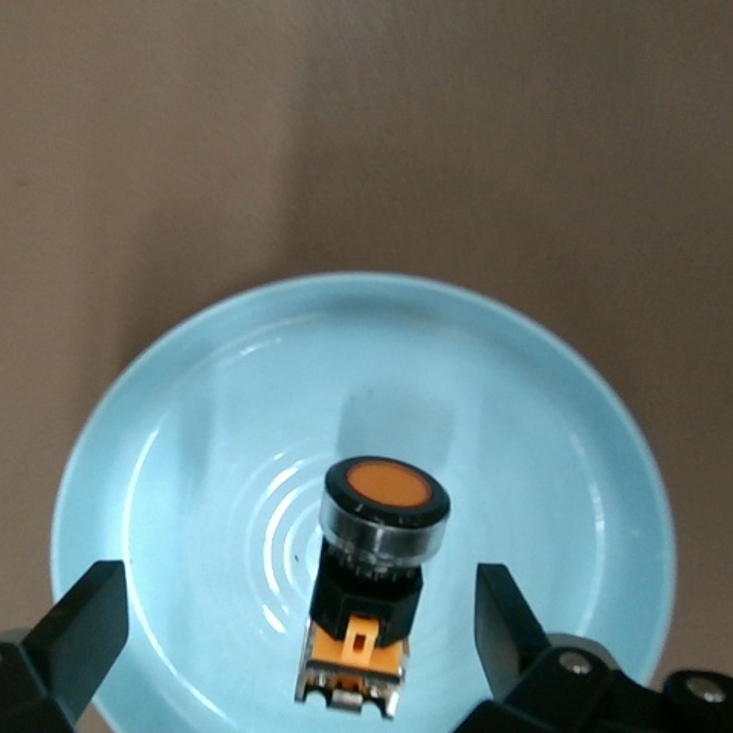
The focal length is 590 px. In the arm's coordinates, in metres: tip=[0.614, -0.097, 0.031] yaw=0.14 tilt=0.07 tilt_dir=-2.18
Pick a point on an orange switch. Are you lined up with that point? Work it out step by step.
Orange switch: pixel (373, 573)
Where the gripper would land: (311, 554)
Gap right in the picture: about 0.020 m
Gap up in the picture: about 0.011 m (measured parallel to the ground, though from here the point appears below the landing spot)
Picture right, in the arm's axes = (cos(yaw), sin(yaw)) = (cos(0.14), sin(0.14)) = (0.990, 0.140)
Picture up, in the arm's axes = (-sin(yaw), cos(yaw)) = (-0.140, 0.990)
Move = gap right * picture right + gap up * picture up = 0.020 * (0.990, 0.140) + 0.011 * (-0.140, 0.990) = (0.018, 0.014) m
New position = tip + move = (0.614, -0.097) + (0.018, 0.014) = (0.632, -0.083) m
Distance to move = sqrt(0.018^2 + 0.014^2) = 0.023 m
Lined up (within 0.02 m)? 0.023 >= 0.02, so no
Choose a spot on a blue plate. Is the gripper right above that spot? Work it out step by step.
Blue plate: pixel (153, 460)
Where the gripper would land: (311, 554)
Gap right in the picture: about -0.048 m
Gap up in the picture: about 0.033 m
Picture right, in the arm's axes = (cos(yaw), sin(yaw)) = (cos(0.14), sin(0.14)) = (0.990, 0.140)
Picture up, in the arm's axes = (-sin(yaw), cos(yaw)) = (-0.140, 0.990)
Move = gap right * picture right + gap up * picture up = -0.048 * (0.990, 0.140) + 0.033 * (-0.140, 0.990) = (-0.052, 0.026) m
New position = tip + move = (0.614, -0.097) + (-0.052, 0.026) = (0.562, -0.071) m
Distance to move = sqrt((-0.052)^2 + 0.026^2) = 0.058 m
Lined up (within 0.02 m)? 0.058 >= 0.02, so no
